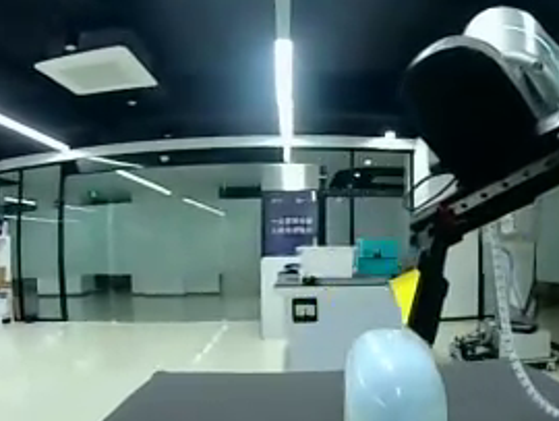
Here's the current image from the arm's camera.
Operator: What depth does the camera see the surface at (522, 270) at?
Robot: About 9.0 feet
Operator: So how far away from us is the surface at (290, 92) in this picture?
Robot: About 14.0 feet
Operator: How far is the surface at (303, 121) to the surface at (303, 3)?
Robot: About 7.9 feet
Operator: How far from the camera would you say the surface at (317, 287) is?
Robot: About 8.3 feet
Operator: Which of these two is further from the camera: the surface at (466, 285), the surface at (116, 220)?
Robot: The surface at (116, 220)
Operator: Is the surface at (303, 121) less than 8.1 feet away from where the picture was taken? Yes or no?
Robot: No
